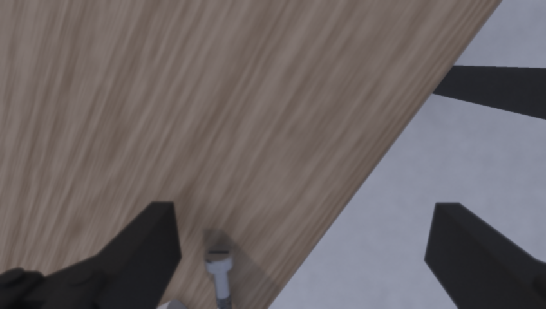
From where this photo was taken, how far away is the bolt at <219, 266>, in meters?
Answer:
0.099
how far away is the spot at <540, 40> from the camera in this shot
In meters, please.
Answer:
0.885
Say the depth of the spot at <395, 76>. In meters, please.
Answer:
0.087
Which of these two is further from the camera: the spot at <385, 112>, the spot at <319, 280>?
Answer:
spot at <319, 280>
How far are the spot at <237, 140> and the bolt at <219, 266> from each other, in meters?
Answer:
0.046
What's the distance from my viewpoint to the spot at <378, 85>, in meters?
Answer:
0.088
